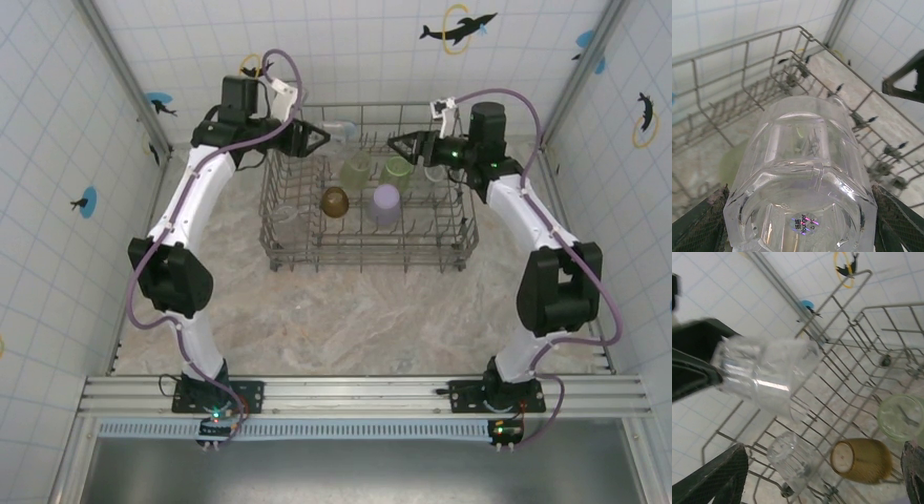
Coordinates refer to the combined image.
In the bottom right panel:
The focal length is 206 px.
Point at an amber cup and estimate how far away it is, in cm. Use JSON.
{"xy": [862, 460], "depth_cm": 29.8}
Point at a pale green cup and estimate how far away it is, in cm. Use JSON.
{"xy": [913, 420], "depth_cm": 24.3}
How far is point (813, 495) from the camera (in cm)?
42.5
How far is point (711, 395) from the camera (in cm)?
71.8
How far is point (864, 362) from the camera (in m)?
0.605
